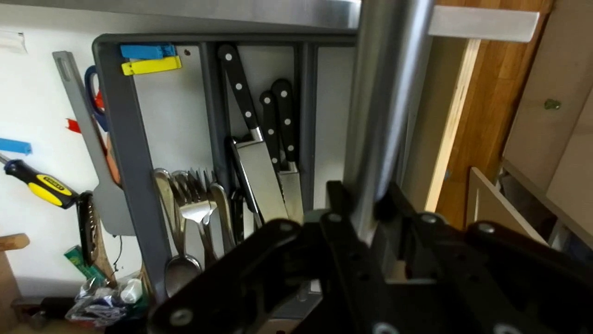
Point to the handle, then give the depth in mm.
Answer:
[389, 93], 122 mm

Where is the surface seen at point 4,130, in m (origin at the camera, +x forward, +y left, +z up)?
(0.458, 0.396, 0.052)

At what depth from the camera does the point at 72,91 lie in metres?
0.416

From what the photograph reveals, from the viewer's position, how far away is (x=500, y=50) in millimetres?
1028

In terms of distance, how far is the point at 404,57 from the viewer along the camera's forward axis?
114mm

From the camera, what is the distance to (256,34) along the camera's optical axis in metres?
0.348

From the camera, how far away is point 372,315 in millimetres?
73

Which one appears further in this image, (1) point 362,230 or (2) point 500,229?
(1) point 362,230

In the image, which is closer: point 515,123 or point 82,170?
point 82,170

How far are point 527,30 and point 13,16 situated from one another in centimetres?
52.0

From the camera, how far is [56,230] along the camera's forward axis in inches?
20.73

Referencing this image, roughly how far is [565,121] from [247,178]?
0.854 m

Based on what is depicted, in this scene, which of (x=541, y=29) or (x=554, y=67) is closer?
(x=554, y=67)

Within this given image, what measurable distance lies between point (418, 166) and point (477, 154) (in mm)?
925

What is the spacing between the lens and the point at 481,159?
1.185 meters

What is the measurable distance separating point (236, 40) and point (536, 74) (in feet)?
3.305

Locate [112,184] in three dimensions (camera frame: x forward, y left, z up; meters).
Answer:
(0.471, 0.258, -0.023)

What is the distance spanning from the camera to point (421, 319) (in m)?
0.083

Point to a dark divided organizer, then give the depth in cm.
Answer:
(131,176), 43.2 cm
